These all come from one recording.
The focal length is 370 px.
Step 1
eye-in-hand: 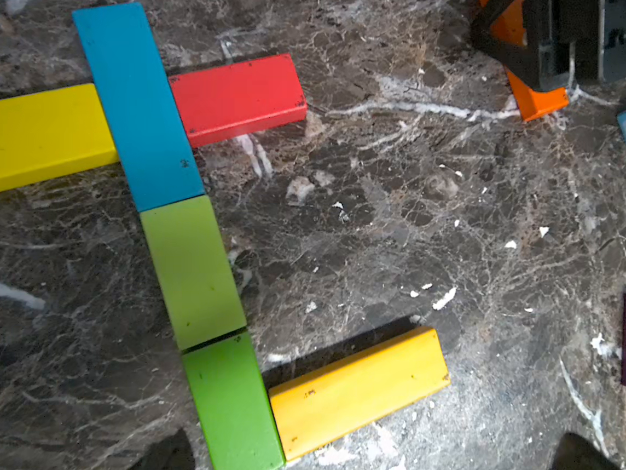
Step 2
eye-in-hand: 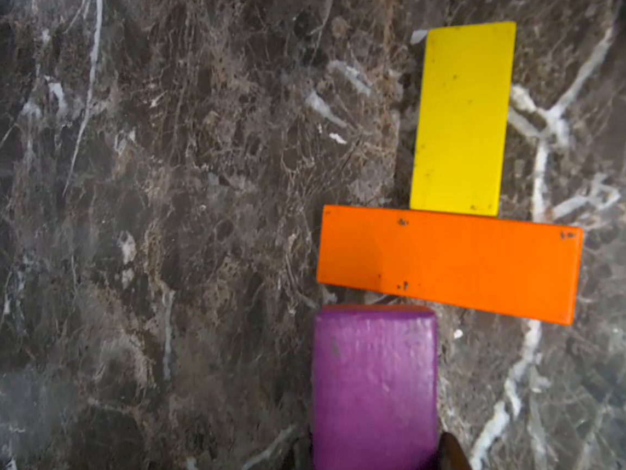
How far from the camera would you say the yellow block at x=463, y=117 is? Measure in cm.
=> That's 12.5 cm.
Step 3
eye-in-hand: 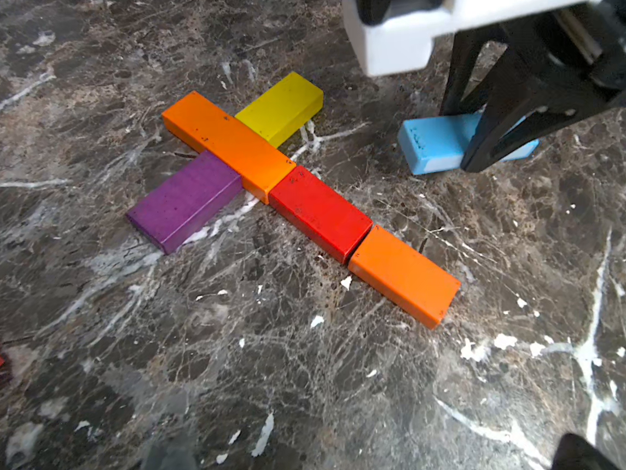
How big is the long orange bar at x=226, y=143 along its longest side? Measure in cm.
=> I make the long orange bar at x=226, y=143 about 8.7 cm.
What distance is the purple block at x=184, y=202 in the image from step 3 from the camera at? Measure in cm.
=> Looks like 21.2 cm.
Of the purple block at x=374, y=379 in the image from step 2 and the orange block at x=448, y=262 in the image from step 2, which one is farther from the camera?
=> The orange block is deeper.
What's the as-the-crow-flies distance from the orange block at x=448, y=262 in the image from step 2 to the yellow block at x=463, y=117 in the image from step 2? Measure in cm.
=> That's roughly 4.6 cm.
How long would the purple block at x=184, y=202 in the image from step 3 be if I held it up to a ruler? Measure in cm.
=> 5.9 cm.
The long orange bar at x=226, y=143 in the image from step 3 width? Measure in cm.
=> Close to 2.8 cm.
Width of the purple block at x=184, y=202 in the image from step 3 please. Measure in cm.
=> Something like 3.2 cm.
